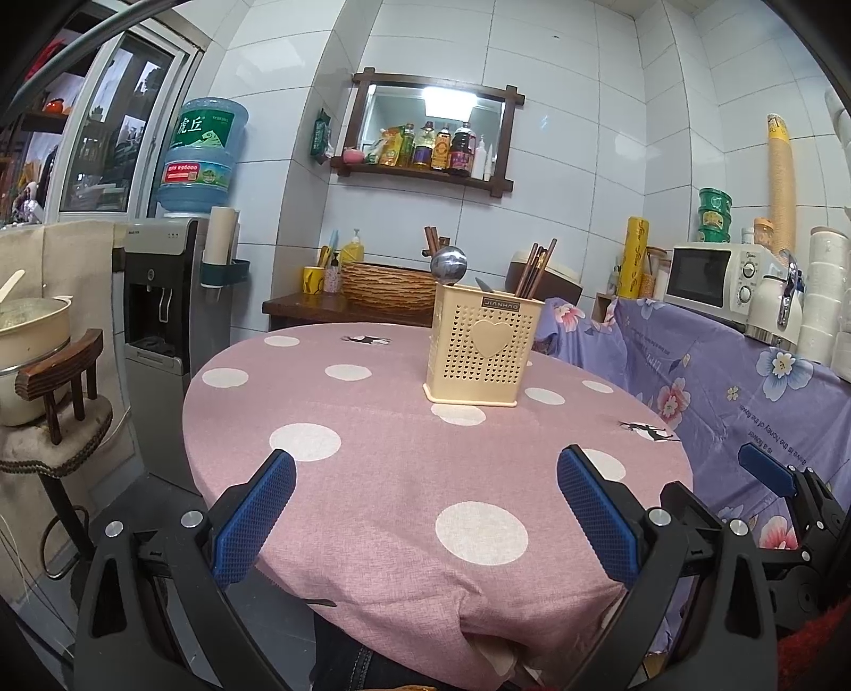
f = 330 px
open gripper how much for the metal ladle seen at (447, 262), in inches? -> approx. 1.8 inches
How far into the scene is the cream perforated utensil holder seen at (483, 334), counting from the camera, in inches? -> approx. 16.3 inches
